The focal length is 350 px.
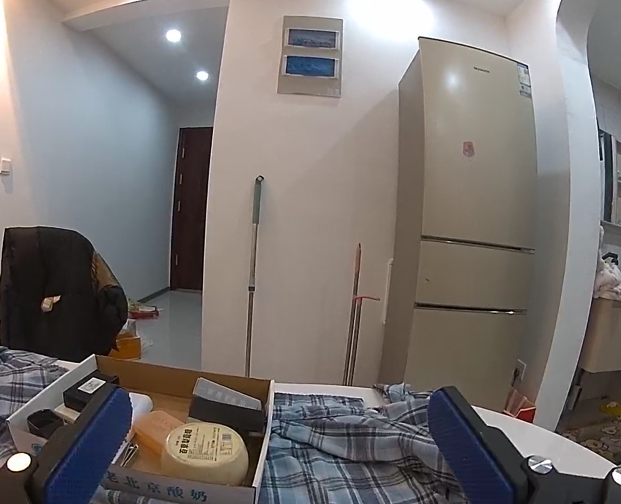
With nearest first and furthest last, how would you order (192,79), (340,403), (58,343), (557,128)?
1. (340,403)
2. (58,343)
3. (557,128)
4. (192,79)

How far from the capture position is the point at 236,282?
1.724 meters

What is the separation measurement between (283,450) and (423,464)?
0.142 m

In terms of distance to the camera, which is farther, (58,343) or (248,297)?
(248,297)

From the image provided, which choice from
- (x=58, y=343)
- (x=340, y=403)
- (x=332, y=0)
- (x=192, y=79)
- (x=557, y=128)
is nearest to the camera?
(x=340, y=403)

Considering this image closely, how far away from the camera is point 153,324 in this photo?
9.413 ft

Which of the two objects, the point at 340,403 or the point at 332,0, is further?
the point at 332,0

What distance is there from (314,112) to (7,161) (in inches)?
70.57

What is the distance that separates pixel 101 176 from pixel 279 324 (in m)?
2.104

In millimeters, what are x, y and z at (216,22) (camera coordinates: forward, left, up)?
(2154, 640, 1728)

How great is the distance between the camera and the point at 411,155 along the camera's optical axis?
143.5cm

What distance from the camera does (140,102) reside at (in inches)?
123.05

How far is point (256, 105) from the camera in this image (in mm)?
1688

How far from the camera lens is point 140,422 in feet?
0.986

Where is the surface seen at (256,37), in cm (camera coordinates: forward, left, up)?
(166.2, 26.1, 118.5)

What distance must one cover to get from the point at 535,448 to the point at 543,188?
1.571 m

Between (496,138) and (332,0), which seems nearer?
(496,138)

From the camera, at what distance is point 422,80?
1.201 meters

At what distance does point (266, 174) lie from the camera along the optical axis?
5.602 ft

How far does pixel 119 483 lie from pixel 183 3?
2.492 metres

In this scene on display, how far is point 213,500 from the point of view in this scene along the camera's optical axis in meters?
0.206

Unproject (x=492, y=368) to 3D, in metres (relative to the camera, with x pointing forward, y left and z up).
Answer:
(1.271, -0.770, -0.460)

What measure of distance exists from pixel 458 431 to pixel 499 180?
4.474ft
